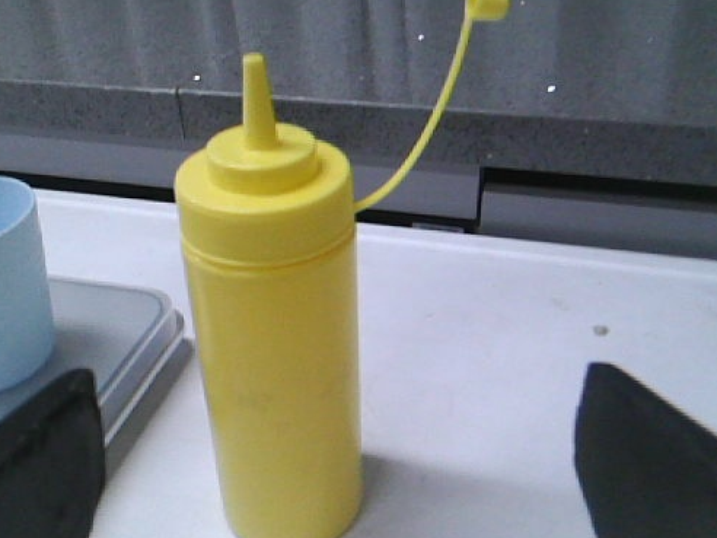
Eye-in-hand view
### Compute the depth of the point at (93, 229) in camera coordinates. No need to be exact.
56 centimeters.

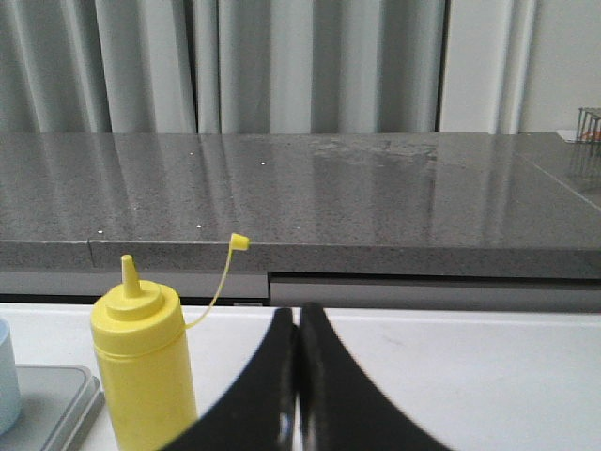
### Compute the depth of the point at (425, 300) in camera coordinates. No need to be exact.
60 centimeters.

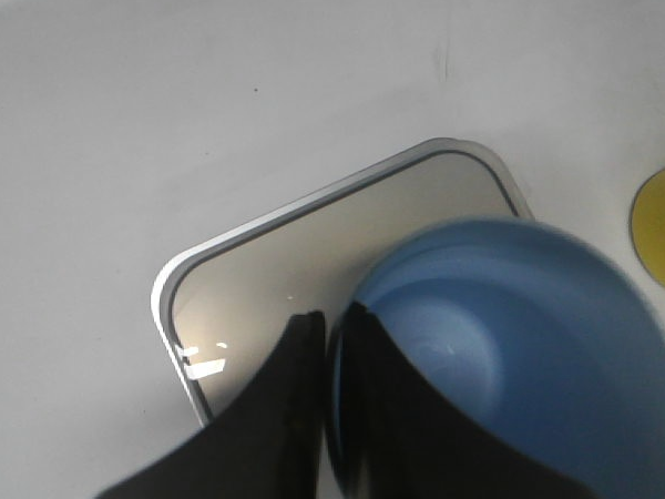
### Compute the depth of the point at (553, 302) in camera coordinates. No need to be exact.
17 centimeters.

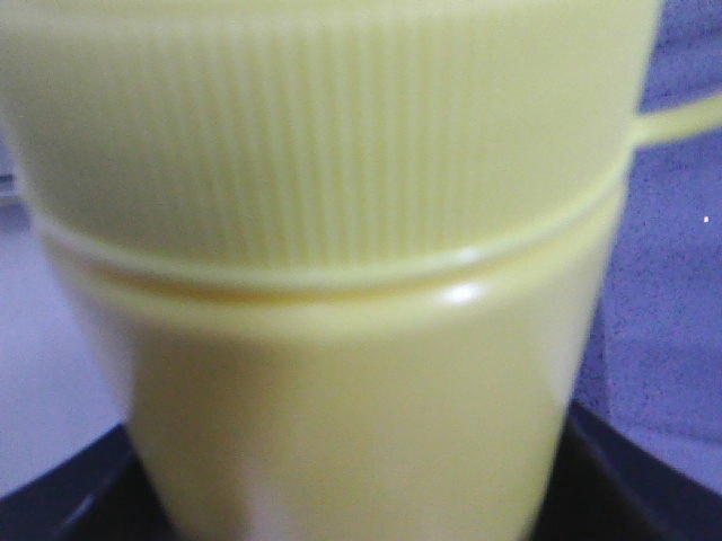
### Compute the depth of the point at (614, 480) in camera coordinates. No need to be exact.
5 centimeters.

